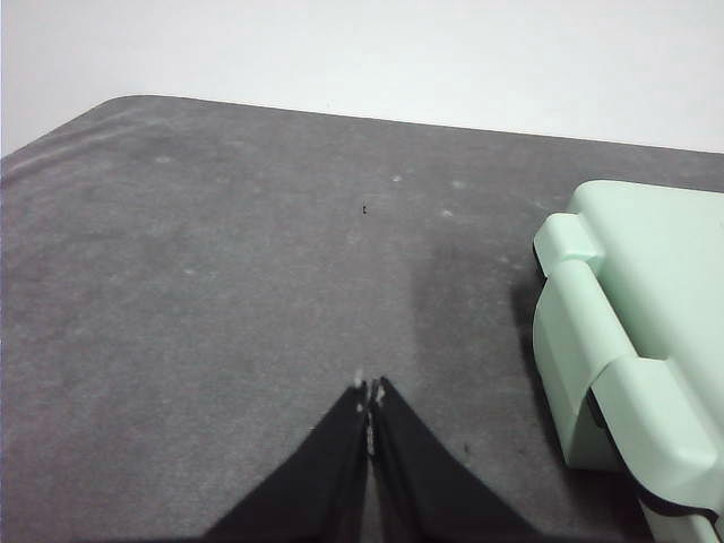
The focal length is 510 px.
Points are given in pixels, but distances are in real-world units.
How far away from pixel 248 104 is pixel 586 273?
56.4 cm

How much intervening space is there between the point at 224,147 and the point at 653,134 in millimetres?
553

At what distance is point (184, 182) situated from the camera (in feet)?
1.570

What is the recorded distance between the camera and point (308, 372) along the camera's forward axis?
289 mm

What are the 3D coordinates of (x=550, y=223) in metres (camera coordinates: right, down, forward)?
(0.103, -0.028, 0.295)

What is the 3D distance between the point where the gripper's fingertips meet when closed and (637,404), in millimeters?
114

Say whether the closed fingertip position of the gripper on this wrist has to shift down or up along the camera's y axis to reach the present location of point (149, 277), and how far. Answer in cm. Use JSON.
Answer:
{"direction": "up", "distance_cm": 2.6}

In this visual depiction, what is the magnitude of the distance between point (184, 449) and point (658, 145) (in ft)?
2.311

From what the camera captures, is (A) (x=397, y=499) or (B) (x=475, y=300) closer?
(A) (x=397, y=499)

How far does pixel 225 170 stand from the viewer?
1.679ft

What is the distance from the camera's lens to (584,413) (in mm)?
226

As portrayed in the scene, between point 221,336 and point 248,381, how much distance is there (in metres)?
0.042

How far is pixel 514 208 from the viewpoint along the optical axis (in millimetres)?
491

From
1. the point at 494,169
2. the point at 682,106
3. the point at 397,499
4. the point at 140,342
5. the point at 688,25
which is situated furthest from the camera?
the point at 682,106

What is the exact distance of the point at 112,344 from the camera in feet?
0.970

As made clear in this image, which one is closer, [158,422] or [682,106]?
[158,422]

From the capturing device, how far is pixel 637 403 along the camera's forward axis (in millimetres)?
185

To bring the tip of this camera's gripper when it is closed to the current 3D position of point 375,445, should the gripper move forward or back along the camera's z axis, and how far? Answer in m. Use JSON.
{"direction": "forward", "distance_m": 0.055}

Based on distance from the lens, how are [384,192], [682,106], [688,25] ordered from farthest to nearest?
[682,106]
[688,25]
[384,192]

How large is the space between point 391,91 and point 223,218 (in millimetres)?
350

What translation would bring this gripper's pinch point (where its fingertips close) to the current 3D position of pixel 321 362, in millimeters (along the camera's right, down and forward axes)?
(-29, 23, 174)

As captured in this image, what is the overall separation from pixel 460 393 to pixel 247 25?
1.822 ft

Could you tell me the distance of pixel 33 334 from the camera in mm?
297

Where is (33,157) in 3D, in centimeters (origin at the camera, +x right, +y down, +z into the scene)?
(-32.5, -11.0, 49.7)

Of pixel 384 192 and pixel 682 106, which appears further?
pixel 682 106

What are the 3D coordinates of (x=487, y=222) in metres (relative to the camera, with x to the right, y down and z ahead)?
(0.105, -0.045, 0.461)

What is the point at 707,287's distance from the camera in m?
0.229
